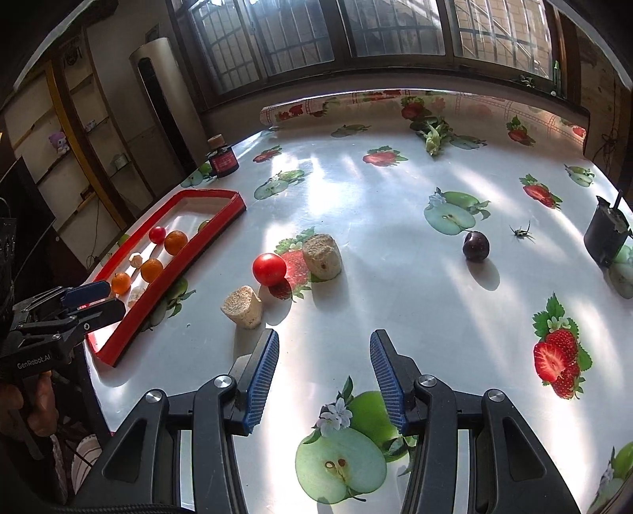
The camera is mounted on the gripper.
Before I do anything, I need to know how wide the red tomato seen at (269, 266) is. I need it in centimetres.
The red tomato seen at (269, 266): about 3.2 cm.
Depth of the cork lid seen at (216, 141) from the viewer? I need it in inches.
Around 16.7 in.
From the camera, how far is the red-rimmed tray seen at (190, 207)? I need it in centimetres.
40.7 cm.
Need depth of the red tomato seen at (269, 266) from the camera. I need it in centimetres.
It's 21.7 cm away.
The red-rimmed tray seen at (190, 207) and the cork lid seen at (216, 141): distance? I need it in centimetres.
approx 15.5 cm
